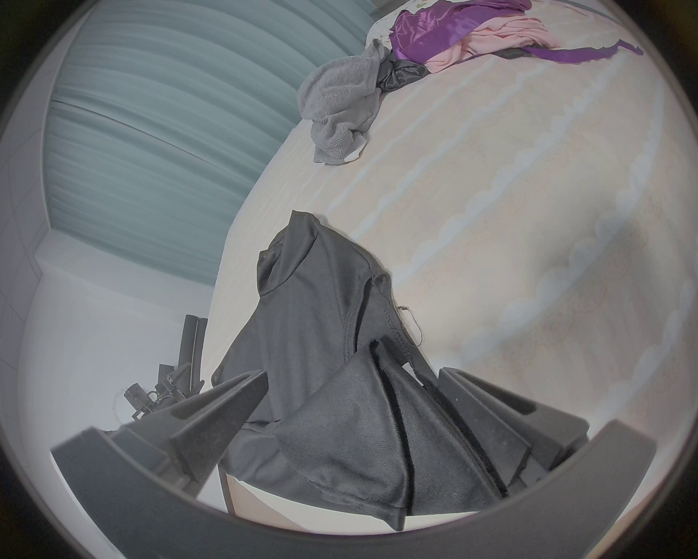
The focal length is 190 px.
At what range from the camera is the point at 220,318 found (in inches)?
23.97

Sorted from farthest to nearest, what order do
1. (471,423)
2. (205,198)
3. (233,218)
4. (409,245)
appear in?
(233,218)
(205,198)
(409,245)
(471,423)

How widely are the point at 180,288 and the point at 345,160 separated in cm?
265.1

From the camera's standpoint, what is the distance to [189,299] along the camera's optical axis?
192.4cm

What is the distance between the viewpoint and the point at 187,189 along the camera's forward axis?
1129 millimetres

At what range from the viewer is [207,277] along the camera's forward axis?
6.740 ft

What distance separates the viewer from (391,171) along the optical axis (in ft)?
0.638

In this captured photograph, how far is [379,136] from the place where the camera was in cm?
23.5

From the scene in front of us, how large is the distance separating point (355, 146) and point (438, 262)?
0.756 ft

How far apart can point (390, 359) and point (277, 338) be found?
7.05 inches

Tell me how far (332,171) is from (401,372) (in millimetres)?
311

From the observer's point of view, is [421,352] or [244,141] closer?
[421,352]

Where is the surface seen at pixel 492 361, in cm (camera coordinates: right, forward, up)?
(8.4, 8.8, -4.8)

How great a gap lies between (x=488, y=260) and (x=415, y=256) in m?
0.056

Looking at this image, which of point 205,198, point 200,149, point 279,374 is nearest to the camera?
point 279,374

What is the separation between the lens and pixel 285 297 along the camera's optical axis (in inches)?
10.17

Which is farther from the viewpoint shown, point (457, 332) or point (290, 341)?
point (290, 341)

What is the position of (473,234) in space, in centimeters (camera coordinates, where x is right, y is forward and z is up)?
(8.9, 11.7, 3.2)

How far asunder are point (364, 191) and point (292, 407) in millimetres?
268

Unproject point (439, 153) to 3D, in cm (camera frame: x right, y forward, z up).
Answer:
(9.0, 15.4, 12.5)

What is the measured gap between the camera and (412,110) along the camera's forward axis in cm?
20.1

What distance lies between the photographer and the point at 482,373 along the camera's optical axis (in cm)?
9.0

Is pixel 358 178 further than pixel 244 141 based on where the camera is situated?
No
